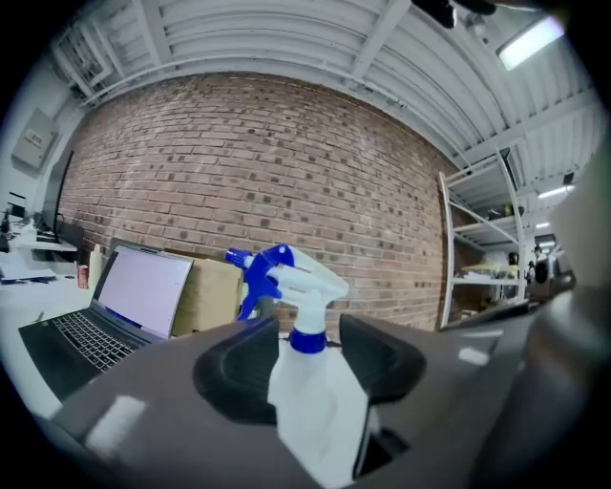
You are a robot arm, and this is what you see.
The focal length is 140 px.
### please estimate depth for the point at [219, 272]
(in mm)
About 376 millimeters.

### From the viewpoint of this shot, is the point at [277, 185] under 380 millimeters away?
No.

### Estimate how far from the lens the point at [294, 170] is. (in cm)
About 69.4 centimeters.

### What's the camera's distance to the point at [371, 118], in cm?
About 91.8 centimeters.

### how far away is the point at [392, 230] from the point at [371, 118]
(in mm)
About 972 millimeters.

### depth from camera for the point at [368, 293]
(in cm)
About 72.7 centimeters.

